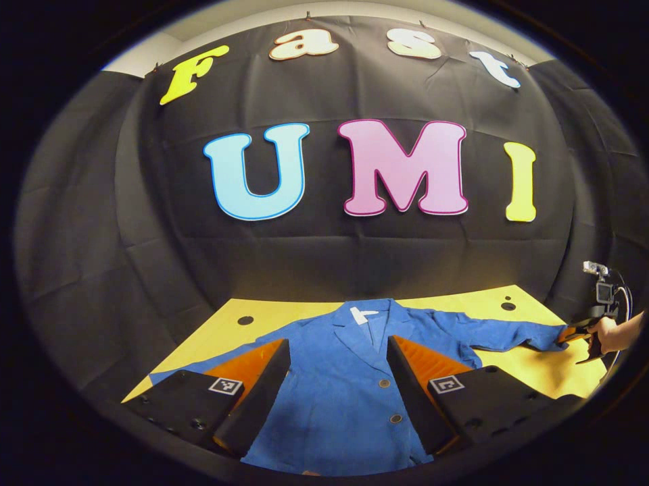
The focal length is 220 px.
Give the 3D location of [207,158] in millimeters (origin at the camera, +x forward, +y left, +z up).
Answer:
(567, 376, 308)

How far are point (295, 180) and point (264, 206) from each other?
0.119m

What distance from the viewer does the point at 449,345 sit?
0.358 meters

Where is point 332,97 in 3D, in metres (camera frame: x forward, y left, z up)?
(0.457, -0.016, 0.445)

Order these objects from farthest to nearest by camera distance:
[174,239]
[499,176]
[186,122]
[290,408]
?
[174,239] > [186,122] > [499,176] > [290,408]

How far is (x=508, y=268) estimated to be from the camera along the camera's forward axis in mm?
501

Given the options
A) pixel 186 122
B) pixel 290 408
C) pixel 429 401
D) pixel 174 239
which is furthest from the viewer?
pixel 174 239

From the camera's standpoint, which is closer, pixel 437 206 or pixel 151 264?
pixel 437 206

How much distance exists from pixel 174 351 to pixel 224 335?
0.173 meters

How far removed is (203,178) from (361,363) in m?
0.733

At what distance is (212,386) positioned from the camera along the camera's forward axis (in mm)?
64

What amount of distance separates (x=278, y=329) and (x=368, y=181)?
0.501 meters

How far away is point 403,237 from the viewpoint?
1.824ft

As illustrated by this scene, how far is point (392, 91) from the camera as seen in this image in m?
0.421

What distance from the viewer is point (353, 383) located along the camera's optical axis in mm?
328

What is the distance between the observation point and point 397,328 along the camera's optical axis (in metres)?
0.461

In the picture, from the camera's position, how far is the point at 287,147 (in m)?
0.521

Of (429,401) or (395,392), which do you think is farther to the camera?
(395,392)

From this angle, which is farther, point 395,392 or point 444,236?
point 444,236

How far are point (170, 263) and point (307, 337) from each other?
648 mm

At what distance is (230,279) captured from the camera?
705mm

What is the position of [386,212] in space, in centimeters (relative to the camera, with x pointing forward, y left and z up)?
(54.1, -16.0, 9.0)

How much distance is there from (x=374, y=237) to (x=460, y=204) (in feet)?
0.849
